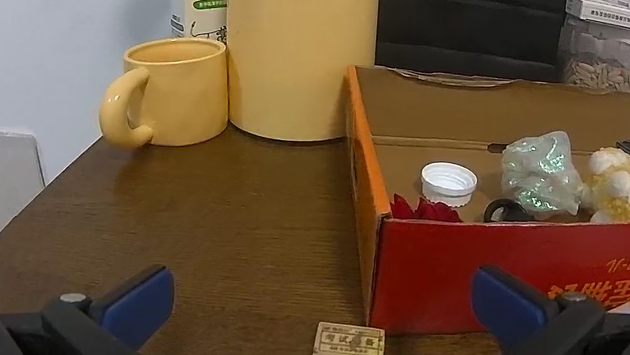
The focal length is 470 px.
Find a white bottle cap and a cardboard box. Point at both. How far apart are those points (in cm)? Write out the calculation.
White bottle cap: at (450, 183), depth ≈ 32.5 cm
Cardboard box: at (405, 120), depth ≈ 40.7 cm
Offset in the image plane ≈ 5.3 cm
Depth offset = 40.7 − 32.5 = 8.2 cm
Total distance = √(offset in the image plane² + depth offset²) = √(5.3² + 8.2²) = 9.8 cm
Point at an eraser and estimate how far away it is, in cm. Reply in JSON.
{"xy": [342, 347], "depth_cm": 19.6}
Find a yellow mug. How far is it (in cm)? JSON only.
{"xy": [170, 92], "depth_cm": 37.6}
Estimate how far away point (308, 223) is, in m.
0.31
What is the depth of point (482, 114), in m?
0.40
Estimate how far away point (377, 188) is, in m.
0.21
